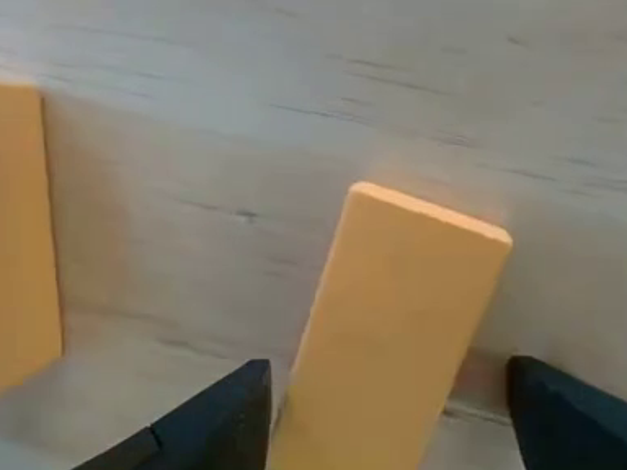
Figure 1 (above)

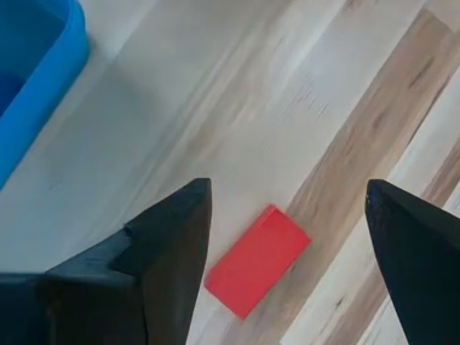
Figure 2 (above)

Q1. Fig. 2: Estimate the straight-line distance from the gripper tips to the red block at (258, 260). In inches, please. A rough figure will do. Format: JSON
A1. {"estimate_in": 5}

